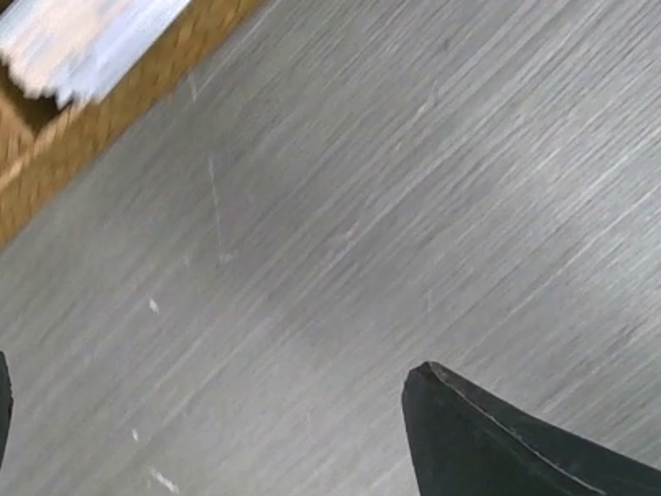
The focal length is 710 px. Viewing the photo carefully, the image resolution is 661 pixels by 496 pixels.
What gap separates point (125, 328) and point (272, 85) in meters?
0.124

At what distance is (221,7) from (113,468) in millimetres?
210

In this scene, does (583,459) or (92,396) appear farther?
(92,396)

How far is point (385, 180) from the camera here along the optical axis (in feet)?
0.976

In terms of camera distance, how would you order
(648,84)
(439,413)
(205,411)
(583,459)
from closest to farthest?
(583,459) < (439,413) < (648,84) < (205,411)

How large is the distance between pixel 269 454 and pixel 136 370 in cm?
7.1

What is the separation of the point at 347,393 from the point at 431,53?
0.143 meters

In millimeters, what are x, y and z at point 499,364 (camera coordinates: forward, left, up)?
(304, -69, -49)

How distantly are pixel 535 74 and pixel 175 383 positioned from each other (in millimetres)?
196

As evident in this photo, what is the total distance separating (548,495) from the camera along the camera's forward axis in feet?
0.294

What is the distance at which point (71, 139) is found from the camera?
0.254 meters

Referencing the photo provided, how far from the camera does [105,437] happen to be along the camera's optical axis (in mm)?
317

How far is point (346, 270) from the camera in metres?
0.303

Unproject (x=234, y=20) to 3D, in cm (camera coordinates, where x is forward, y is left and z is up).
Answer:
(28.0, 3.8, 8.8)

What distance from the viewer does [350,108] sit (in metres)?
0.295

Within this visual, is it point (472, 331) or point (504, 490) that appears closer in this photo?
point (504, 490)

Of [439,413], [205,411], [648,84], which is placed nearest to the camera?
[439,413]

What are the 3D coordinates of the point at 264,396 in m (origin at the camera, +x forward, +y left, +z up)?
(0.311, 0.030, -0.066)

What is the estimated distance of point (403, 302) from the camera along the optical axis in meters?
0.303

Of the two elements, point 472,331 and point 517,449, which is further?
point 472,331

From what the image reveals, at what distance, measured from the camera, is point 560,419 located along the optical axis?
0.305 meters

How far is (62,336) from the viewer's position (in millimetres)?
313

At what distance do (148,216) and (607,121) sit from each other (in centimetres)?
18.7
